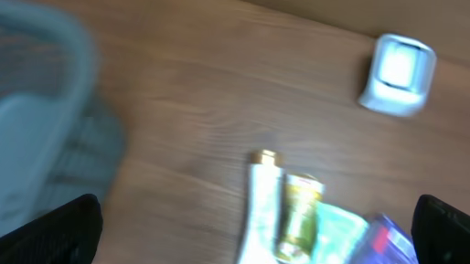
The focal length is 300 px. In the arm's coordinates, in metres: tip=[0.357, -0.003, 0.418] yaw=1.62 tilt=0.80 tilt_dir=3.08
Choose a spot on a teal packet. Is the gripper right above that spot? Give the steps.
Teal packet: at (343, 226)
Where the gripper would land: (220, 211)
Error right in the image ≈ 0.198 m
Error up in the image ≈ -0.021 m
Image right, in the arm's axes = (cos(yaw), sin(yaw)) = (cos(1.62), sin(1.62)) = (-0.049, 0.999)
Image up, in the arm's axes = (-sin(yaw), cos(yaw)) = (-0.999, -0.049)
Move = error right * image right + error up * image up = 0.198 * (-0.049, 0.999) + (-0.021) * (-0.999, -0.049) = (0.011, 0.199) m
Goal = tip + move = (0.357, -0.003) + (0.011, 0.199) = (0.368, 0.196) m
Distance to move = sqrt(0.011^2 + 0.199^2) = 0.199 m
Lined up (within 0.02 m)? 0.199 >= 0.02, so no
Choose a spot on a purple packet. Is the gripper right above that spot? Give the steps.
Purple packet: at (385, 251)
Where the gripper would land: (220, 211)
Error right in the image ≈ 0.251 m
Error up in the image ≈ -0.055 m
Image right, in the arm's axes = (cos(yaw), sin(yaw)) = (cos(1.62), sin(1.62)) = (-0.049, 0.999)
Image up, in the arm's axes = (-sin(yaw), cos(yaw)) = (-0.999, -0.049)
Move = error right * image right + error up * image up = 0.251 * (-0.049, 0.999) + (-0.055) * (-0.999, -0.049) = (0.043, 0.253) m
Goal = tip + move = (0.357, -0.003) + (0.043, 0.253) = (0.400, 0.250) m
Distance to move = sqrt(0.043^2 + 0.253^2) = 0.257 m
Lined up (within 0.02 m)? 0.257 >= 0.02, so no
